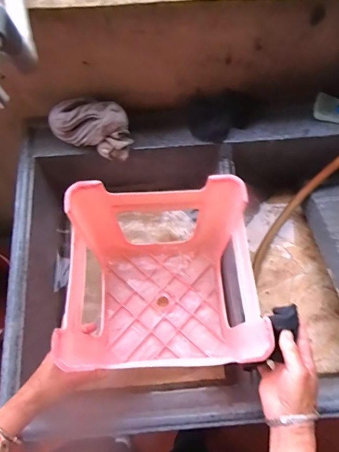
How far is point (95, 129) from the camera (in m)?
0.640
